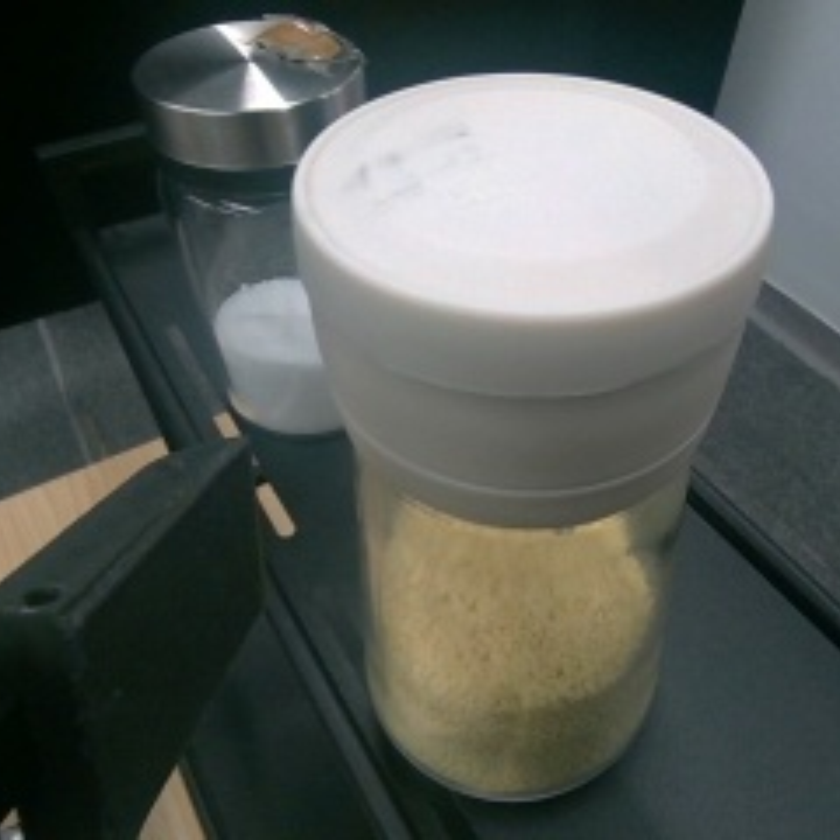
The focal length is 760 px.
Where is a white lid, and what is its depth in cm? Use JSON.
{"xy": [537, 208], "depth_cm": 8.8}
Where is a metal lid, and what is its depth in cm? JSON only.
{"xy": [246, 82], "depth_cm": 18.6}
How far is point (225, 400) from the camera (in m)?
0.26
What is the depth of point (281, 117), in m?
0.18
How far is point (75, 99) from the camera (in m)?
1.23
